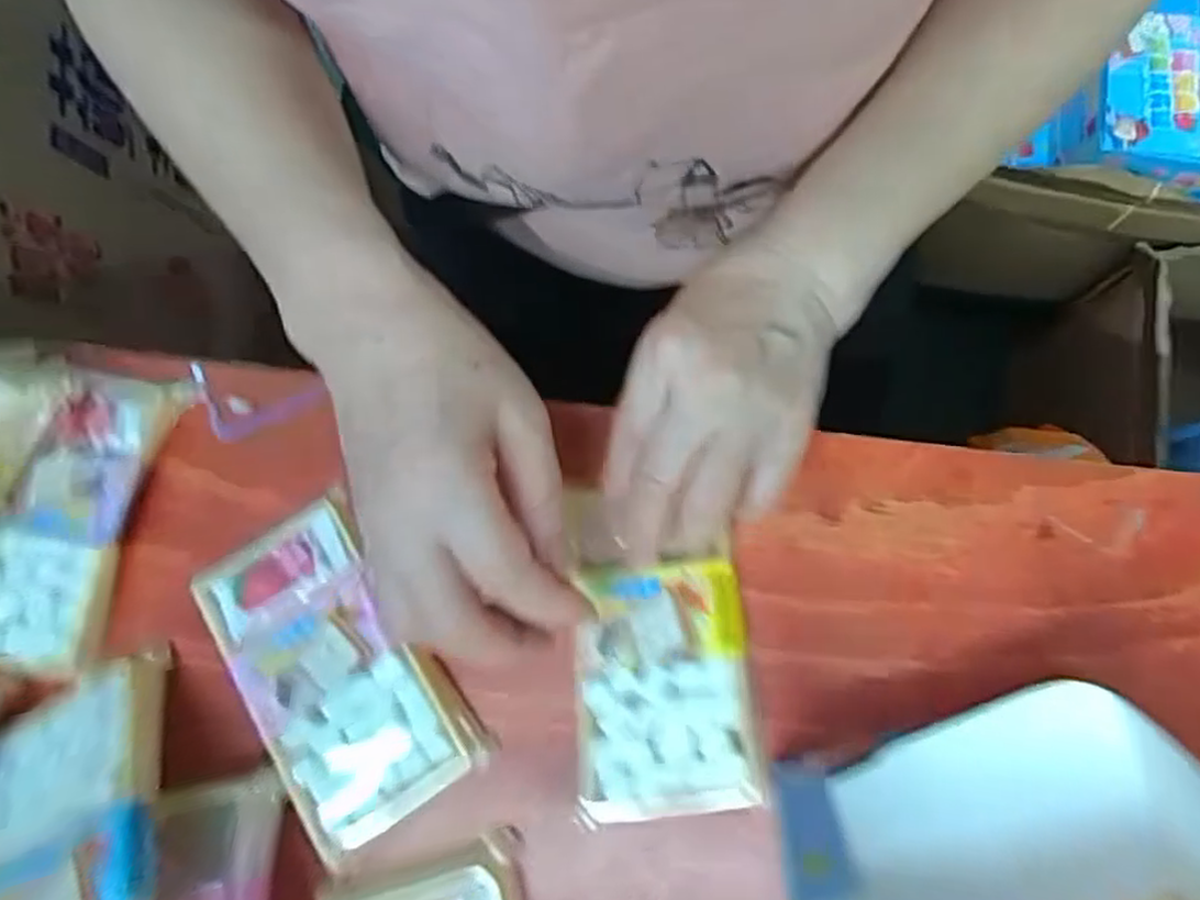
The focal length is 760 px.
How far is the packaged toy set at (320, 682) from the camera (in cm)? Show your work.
Edges: (248, 545), (415, 815)
Physical span ≈ 13.4 cm
Span in pixels = √((415 − 248)² + (815 − 545)²) = 317 px
Distance = focal length × physical span ÷ span in pixels = 760 × 13.4 ÷ 317 = 32.1 cm
